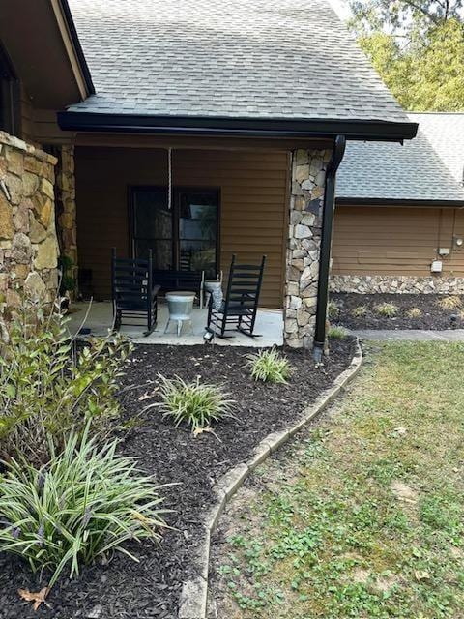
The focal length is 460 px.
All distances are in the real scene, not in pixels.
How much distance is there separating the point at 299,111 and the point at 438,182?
7.56m

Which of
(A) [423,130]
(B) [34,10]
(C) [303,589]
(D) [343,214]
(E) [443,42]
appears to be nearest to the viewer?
(C) [303,589]

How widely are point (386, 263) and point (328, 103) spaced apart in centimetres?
653

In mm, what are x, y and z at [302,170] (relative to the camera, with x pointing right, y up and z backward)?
(773, 1530, -5062)

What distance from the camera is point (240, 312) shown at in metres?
5.64

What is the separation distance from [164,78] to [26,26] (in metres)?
1.94

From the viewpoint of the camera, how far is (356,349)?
588cm

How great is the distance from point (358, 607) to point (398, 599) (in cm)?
21

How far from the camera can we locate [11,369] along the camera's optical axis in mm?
2600

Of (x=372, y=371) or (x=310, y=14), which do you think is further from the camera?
(x=310, y=14)

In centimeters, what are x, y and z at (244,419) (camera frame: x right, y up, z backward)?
(9, -85, -355)

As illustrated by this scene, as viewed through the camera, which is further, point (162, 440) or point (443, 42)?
point (443, 42)

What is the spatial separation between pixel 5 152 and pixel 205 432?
94.0 inches

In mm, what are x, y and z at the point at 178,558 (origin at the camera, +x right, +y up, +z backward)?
(-239, -1110, -2047)

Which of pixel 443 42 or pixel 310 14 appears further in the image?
pixel 443 42

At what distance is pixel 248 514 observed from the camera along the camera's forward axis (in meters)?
2.52

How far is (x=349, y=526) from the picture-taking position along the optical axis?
8.16ft

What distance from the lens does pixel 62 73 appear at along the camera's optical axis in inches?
178

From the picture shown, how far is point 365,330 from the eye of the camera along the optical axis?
7527 mm

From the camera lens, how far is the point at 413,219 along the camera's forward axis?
10828 mm

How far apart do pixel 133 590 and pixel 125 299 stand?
13.2 feet

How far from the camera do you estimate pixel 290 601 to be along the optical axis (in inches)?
77.7

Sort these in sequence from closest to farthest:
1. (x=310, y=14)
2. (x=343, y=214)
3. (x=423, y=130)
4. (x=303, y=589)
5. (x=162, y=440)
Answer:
(x=303, y=589)
(x=162, y=440)
(x=310, y=14)
(x=343, y=214)
(x=423, y=130)
